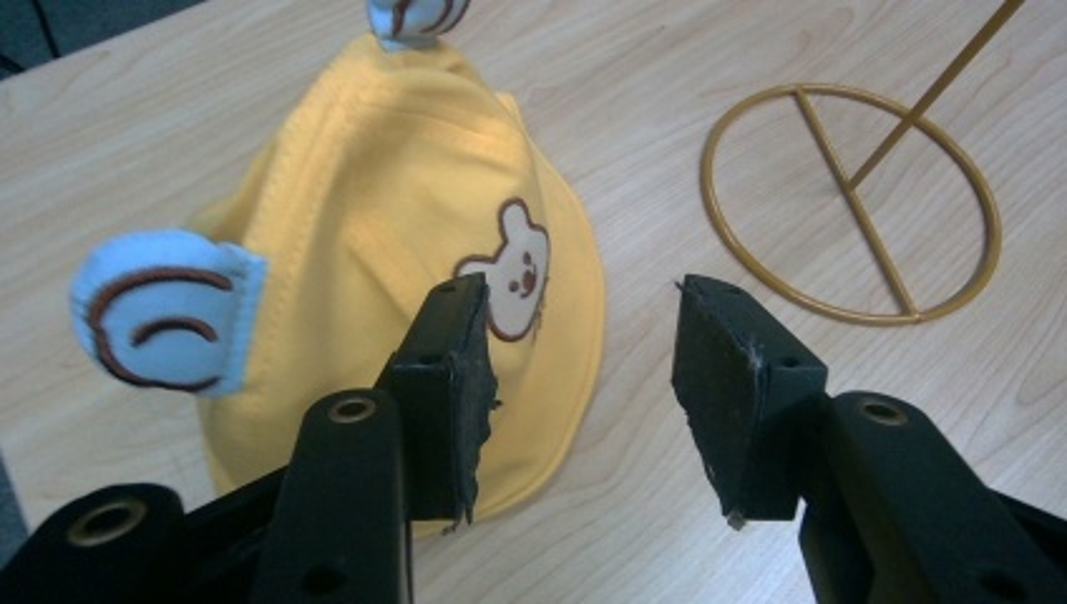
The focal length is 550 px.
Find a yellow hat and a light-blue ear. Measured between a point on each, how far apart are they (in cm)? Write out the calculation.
Yellow hat: at (401, 195), depth ≈ 16.6 cm
Light-blue ear: at (167, 285), depth ≈ 12.2 cm
Difference in the image plane ≈ 5.1 cm
Depth difference = 16.6 - 12.2 = 4.4 cm
Distance = √(difference in the image plane² + depth difference²) = √(5.1² + 4.4²) = 6.7 cm
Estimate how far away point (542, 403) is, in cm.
23.1
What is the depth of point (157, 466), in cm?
22.8
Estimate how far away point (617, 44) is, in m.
0.347
